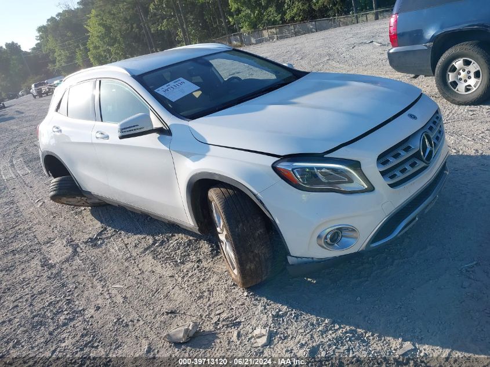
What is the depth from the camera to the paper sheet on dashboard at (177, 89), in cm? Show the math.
Edge pixels: (154, 91), (200, 88)
True span across the view: about 40.7 cm
Span in the image = sqrt((200 - 154)^2 + (91 - 88)^2) = 46 px
Focal length: about 430 px
Distance from the camera = focal length * true span / span in the image = 430 * 40.7 / 46 = 380.5 cm
